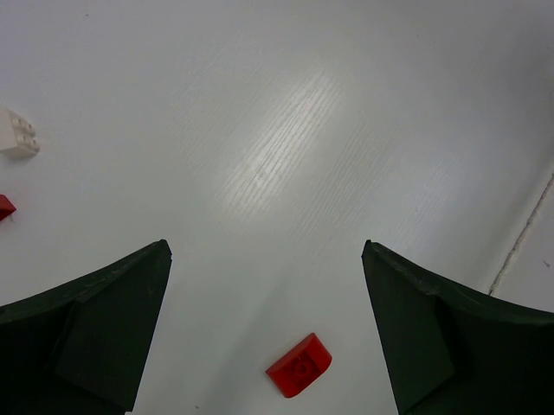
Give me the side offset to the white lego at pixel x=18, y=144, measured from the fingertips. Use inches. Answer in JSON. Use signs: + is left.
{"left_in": 9.0}
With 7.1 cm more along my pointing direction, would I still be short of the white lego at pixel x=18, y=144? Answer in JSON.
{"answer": true}
